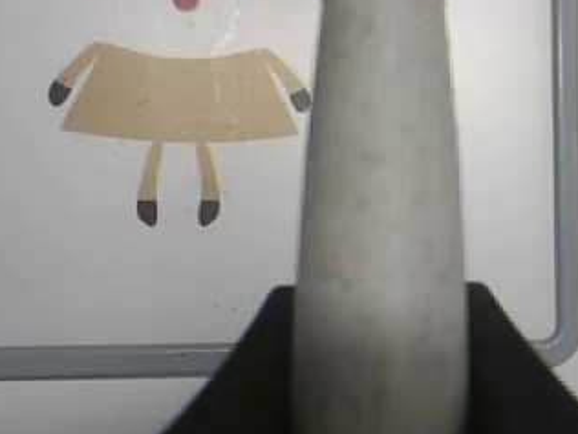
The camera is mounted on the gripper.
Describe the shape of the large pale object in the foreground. It is a long, rounded column that gets a little wider toward the bottom.
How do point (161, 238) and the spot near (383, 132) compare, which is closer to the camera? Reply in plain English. the spot near (383, 132)
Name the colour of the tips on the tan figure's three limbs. Dark grey, but it has four limbs.
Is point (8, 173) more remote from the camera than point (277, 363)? Yes.
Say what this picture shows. A blurry, pale, speckled column stands in front of a white board with a grey frame and a flat tan figure with dark-tipped limbs on it.
